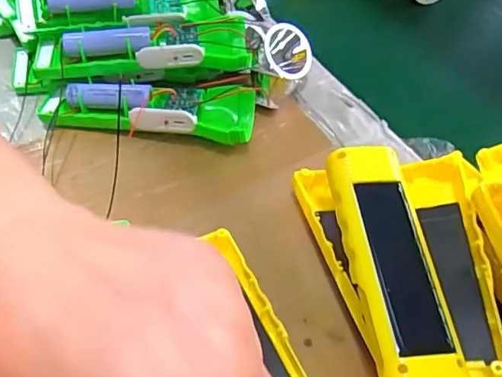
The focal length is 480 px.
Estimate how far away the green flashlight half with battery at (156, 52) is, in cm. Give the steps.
Opposite edges: (32, 68), (249, 47)
Real size ≈ 16.9 cm
Apparent size = √((249 - 32)² + (68 - 47)²) = 218 px
Depth = focal length · real size / apparent size = 480 · 16.9 / 218 = 37.2 cm
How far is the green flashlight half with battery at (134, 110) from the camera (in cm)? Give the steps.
Opposite edges: (38, 112), (255, 115)
Real size ≈ 16.4 cm
Apparent size = √((255 - 38)² + (115 - 112)²) = 217 px
Depth = focal length · real size / apparent size = 480 · 16.4 / 217 = 36.3 cm
